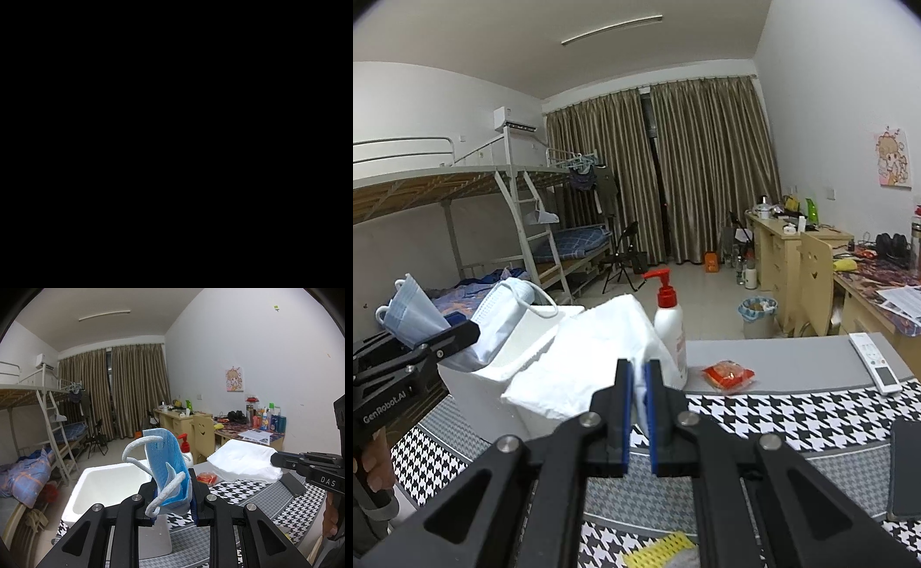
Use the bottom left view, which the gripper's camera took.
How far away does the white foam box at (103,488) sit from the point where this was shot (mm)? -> I'd estimate 283 millimetres.
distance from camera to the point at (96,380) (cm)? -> 297.4 centimetres.
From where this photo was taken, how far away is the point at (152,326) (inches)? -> Approximately 104.1 inches.
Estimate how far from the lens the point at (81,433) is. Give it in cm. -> Close to 267.8 centimetres.
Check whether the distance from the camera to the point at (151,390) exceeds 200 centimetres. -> Yep.
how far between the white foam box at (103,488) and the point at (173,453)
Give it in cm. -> I get 29.6 centimetres.
